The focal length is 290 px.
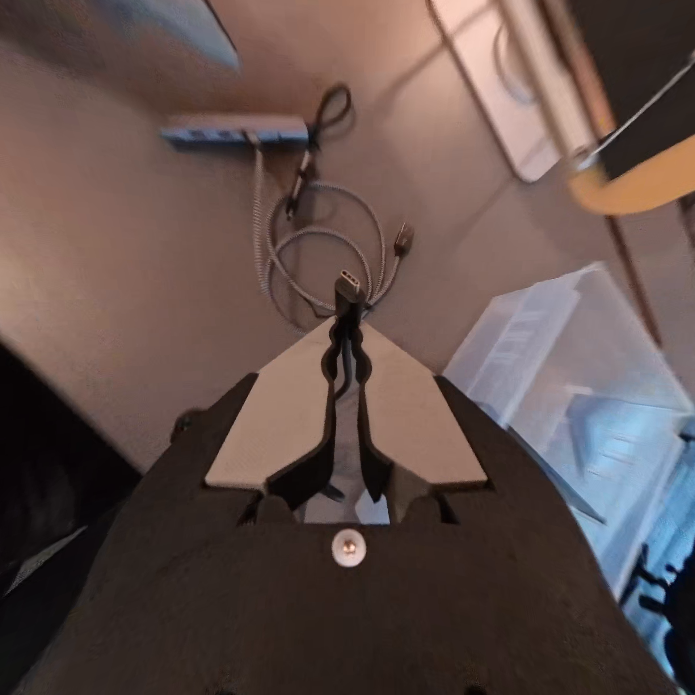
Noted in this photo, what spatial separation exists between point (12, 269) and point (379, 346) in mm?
236

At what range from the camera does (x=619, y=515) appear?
284 millimetres

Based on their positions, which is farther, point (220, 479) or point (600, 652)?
point (220, 479)

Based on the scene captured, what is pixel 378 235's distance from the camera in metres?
0.274

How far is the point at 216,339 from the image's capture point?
22.4 cm

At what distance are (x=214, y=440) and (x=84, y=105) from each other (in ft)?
0.848

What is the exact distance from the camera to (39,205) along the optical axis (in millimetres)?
184

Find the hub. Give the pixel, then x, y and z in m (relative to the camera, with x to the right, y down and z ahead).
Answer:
(233, 131), at (-0.083, -0.157, 0.212)

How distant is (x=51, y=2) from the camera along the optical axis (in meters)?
0.184

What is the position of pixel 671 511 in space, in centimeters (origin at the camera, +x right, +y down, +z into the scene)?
(221.1, 111.8, 199.1)

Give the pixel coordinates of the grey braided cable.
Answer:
(319, 232)

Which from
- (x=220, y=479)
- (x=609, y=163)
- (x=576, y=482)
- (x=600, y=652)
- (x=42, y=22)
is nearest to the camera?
(x=600, y=652)

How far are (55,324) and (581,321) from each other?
426mm

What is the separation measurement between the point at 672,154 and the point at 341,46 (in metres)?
0.284

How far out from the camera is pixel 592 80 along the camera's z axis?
22.2cm

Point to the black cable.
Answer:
[348,297]

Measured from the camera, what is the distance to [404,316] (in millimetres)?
285

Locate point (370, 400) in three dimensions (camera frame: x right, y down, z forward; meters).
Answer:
(0.007, 0.015, 0.086)

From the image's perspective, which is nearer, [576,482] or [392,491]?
[392,491]

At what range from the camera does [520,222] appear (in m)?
0.339
